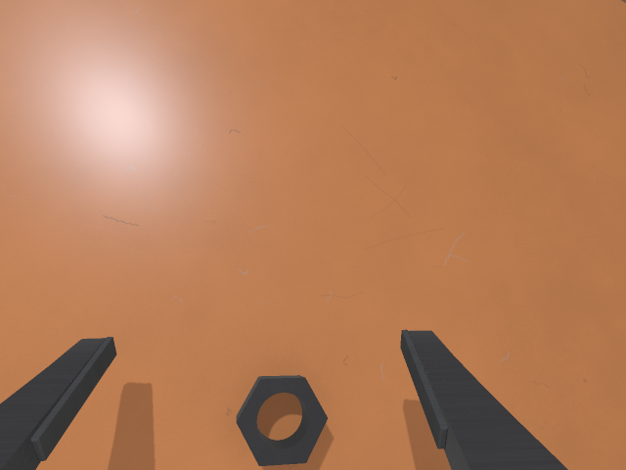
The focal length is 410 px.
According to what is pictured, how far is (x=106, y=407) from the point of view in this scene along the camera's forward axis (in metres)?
0.136

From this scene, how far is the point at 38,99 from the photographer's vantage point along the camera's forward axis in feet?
0.524

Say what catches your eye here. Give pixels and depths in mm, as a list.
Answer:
- nut (292,444): 133 mm

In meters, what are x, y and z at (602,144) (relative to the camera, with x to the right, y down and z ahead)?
(0.143, -0.045, 0.204)

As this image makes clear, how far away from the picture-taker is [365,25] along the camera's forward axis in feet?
0.648

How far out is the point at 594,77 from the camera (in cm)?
21.5

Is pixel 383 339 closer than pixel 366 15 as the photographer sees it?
Yes

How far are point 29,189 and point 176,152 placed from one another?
5.3cm

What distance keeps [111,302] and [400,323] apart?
10.7 cm

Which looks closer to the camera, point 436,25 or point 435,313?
point 435,313

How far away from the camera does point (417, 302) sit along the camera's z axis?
0.165 m

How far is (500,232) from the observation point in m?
0.181

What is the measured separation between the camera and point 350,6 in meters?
0.199

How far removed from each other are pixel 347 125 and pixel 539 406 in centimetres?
13.9

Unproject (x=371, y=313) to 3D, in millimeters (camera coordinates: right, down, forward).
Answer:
(23, 31, 161)

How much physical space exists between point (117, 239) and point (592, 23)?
26.4 centimetres

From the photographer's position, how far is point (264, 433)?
143 millimetres

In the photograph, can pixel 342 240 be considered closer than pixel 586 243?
Yes
